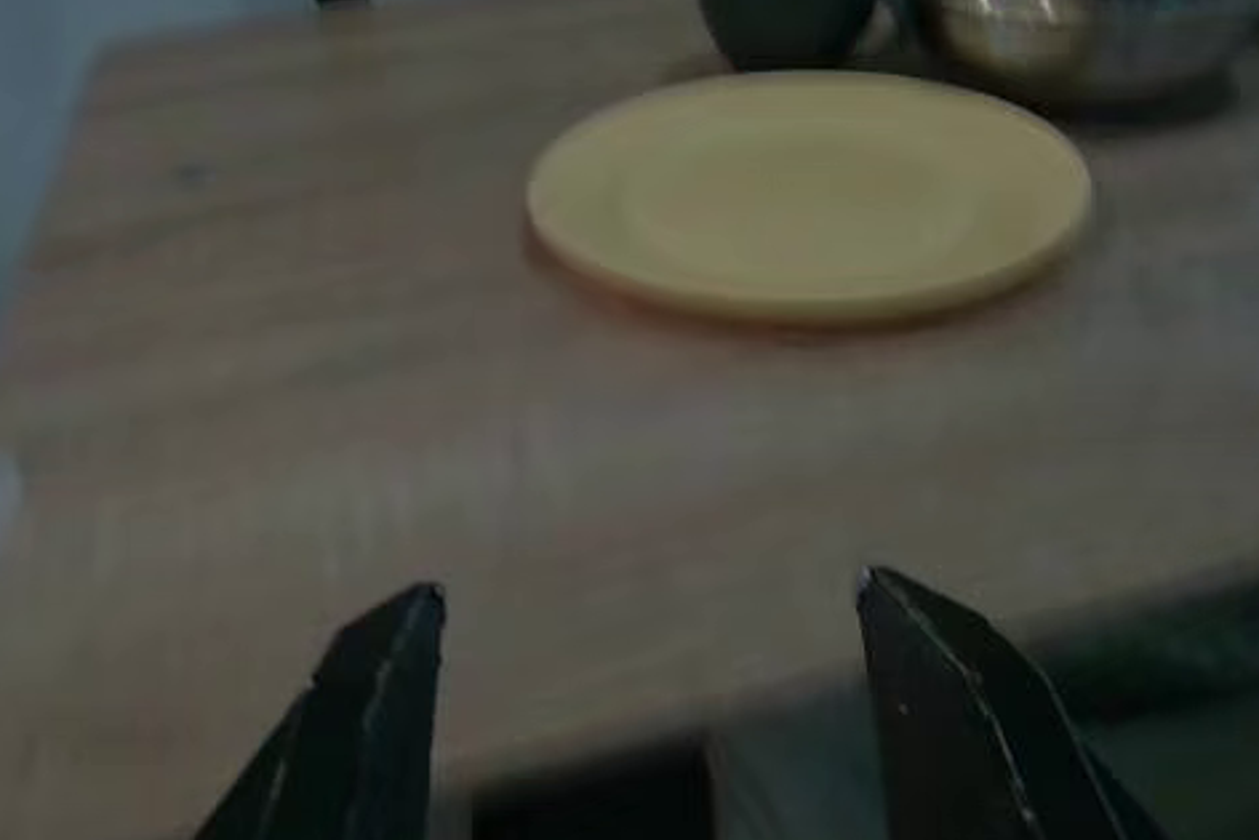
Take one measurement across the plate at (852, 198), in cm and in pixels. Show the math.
True size: about 20.9 cm
Edges: (529, 198), (1089, 198)
Size in pixels = 1089 - 529 = 560 px
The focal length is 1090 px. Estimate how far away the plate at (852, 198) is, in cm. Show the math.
Depth = focal length * true size / size in pixels = 1090 * 20.9 / 560 = 40.7 cm
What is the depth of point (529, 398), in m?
0.350
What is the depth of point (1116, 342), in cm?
34.8
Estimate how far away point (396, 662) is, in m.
0.093
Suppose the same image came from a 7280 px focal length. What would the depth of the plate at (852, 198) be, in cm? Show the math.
Depth = focal length * true size / size in pixels = 7280 * 20.9 / 560 = 271.7 cm
